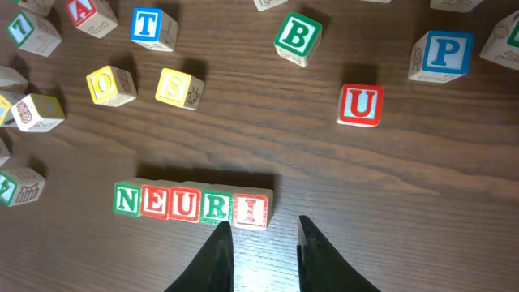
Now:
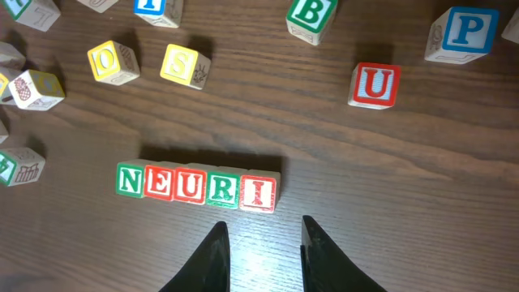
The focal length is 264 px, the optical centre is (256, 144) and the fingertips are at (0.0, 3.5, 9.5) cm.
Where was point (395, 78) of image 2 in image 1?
[379, 98]
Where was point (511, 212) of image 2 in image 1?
[498, 226]
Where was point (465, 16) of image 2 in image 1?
[442, 39]
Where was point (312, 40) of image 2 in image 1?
[300, 61]
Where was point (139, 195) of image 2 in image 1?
[135, 213]
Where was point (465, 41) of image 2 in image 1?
[443, 63]
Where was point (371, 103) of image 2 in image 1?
[357, 122]
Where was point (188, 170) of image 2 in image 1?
[183, 189]
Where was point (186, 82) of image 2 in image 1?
[180, 104]
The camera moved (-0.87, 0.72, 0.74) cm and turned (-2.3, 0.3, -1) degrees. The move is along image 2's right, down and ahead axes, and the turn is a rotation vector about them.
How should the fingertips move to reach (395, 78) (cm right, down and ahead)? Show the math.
Same point in image 1: (379, 98)
Lens distortion: small
Corrected for the turn = (379, 98) rotated by (2.3, -0.3, 1) degrees = (379, 89)
Shift in x = 379 - 395 = -16 px
Pixels from centre = 379 - 256 = 123 px
Depth = (focal length · move right - pixels from centre · move ahead) / shift = (264 · (-0.87) - 123 · 0.74) / (-16) = (-229.68 - 91.02) / (-16) = -320.7 / (-16) = 20.0 cm
Right of the camera = (x - centre x) · depth / focal length = (395 - 256) · 20.0 / 264 = 10.5 cm
Down from the camera = (y - centre y) · depth / focal length = (78 - 144) · 20.0 / 264 = -5.0 cm
From the fingertips = (right, down, depth) - fingertips = (10.5, -5.0, 20.0) - (0.0, 3.5, 9.5) = (10.5, -8.5, 10.5) cm
If I closed now, would that point be between the fingertips? no
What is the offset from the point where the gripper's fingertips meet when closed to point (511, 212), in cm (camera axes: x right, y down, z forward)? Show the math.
Same point in image 1: (498, 226)
Lens distortion: small
Corrected for the turn = (498, 226) rotated by (2.3, -0.3, 1) degrees = (491, 218)
Shift in x = 491 - 511 = -20 px
Pixels from centre = 491 - 256 = 235 px
Depth = (focal length · move right - pixels from centre · move ahead) / shift = (264 · (-0.87) - 235 · 0.74) / (-20) = (-229.68 - 173.9) / (-20) = -403.58 / (-20) = 20.2 cm
Right of the camera ≈ 19.7 cm
Down from the camera ≈ 5.3 cm
From the fingertips = (right, down, depth) - fingertips = (19.7, 5.3, 20.2) - (0.0, 3.5, 9.5) = (19.7, 1.8, 10.7) cm
If I closed now, would that point be between the fingertips? no
